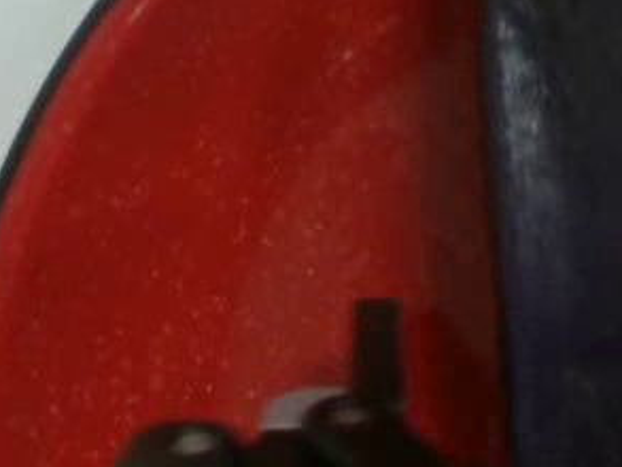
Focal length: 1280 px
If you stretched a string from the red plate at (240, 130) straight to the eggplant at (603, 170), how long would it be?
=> around 68mm
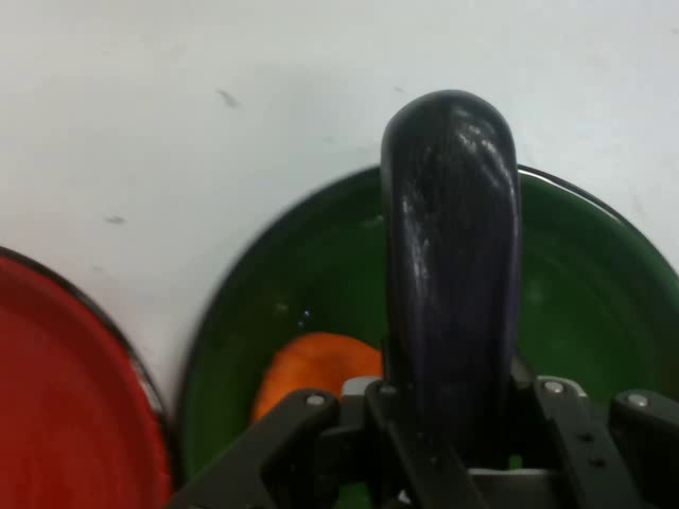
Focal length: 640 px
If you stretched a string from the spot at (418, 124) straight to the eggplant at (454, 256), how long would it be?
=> around 32mm
